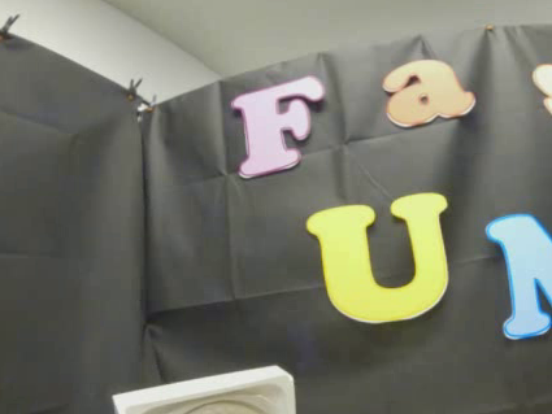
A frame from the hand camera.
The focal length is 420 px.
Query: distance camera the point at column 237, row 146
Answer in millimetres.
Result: 1302 millimetres
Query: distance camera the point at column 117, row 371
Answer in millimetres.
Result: 991 millimetres
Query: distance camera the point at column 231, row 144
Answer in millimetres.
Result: 1313 millimetres
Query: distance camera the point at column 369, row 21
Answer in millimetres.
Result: 2620 millimetres
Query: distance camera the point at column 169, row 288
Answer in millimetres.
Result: 1196 millimetres
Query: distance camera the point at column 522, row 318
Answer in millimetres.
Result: 791 millimetres
